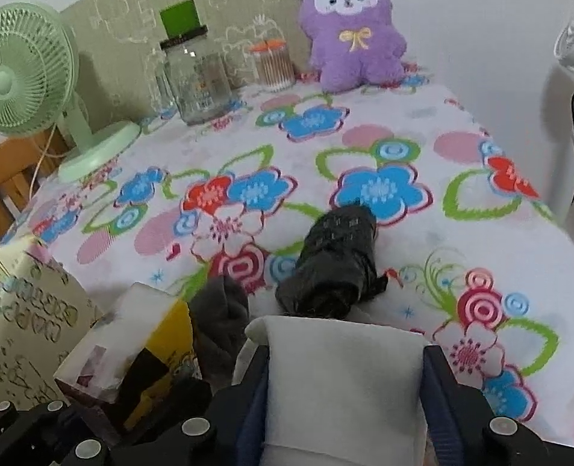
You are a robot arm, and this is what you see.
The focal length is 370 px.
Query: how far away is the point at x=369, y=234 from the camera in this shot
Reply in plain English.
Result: Along the camera's viewing axis, the point at x=369, y=234 is 22.8 cm out.
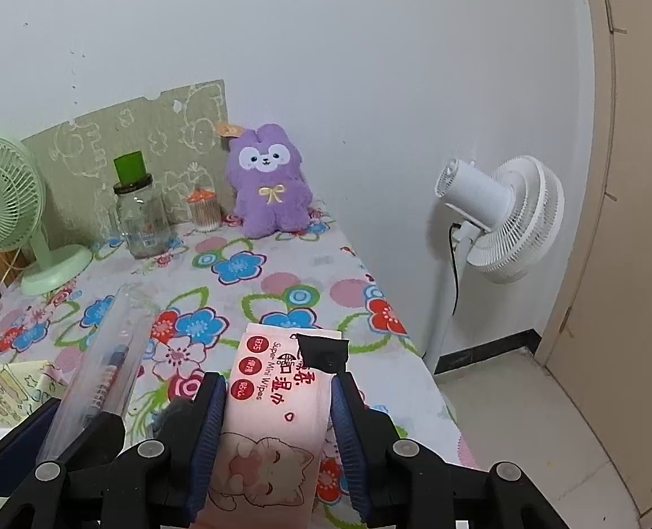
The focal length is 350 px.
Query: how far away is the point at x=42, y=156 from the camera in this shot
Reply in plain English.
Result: Along the camera's viewing axis, the point at x=42, y=156 is 52.7 cm out.
